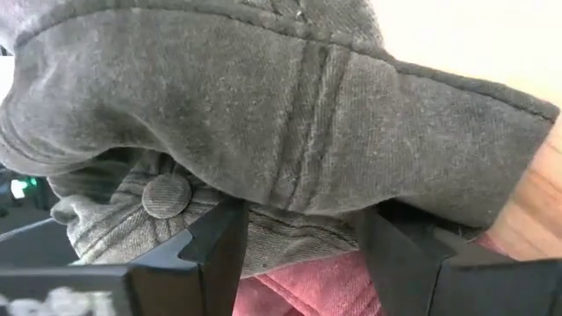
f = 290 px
Tell me the up/down offset of the red cap relative to the end effector's line of sight in the wrist image. Use cm. No need to be exact. Don't use digits. down: three centimetres
Do we move right or left to line up with the top button? left
